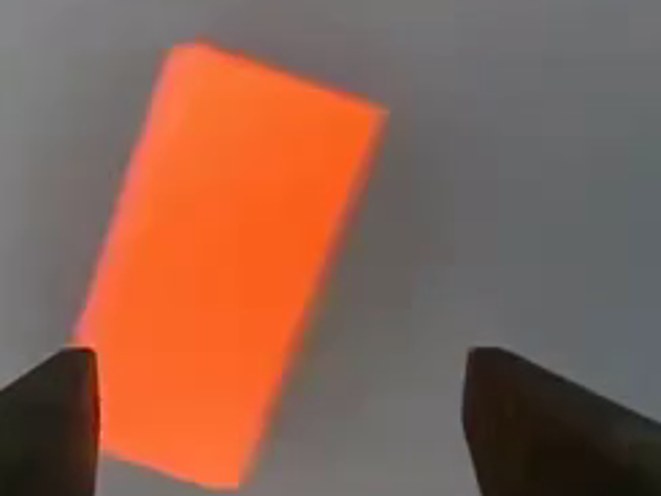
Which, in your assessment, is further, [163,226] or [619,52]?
[619,52]

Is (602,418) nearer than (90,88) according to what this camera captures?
Yes

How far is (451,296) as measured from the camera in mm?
146

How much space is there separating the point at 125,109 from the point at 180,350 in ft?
0.125

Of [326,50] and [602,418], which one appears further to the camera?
[326,50]

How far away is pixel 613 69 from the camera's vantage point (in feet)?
0.462

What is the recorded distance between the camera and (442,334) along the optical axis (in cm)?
14.7

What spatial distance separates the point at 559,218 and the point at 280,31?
5.3cm

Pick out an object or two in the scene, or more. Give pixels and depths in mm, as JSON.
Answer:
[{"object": "red block", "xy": [228, 261], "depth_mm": 121}]

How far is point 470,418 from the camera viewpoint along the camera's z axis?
0.108m

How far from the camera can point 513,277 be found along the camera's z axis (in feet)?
0.480

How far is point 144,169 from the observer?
0.381ft

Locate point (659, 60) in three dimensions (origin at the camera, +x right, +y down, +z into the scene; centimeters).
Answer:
(4.9, -2.9, 14.1)

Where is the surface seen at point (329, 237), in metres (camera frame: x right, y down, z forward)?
(-0.001, -0.001, 0.122)

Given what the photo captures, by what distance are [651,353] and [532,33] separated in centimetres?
5.6

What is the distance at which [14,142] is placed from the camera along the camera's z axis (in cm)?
13.0

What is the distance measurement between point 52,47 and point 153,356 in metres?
0.049

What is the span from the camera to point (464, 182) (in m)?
0.142
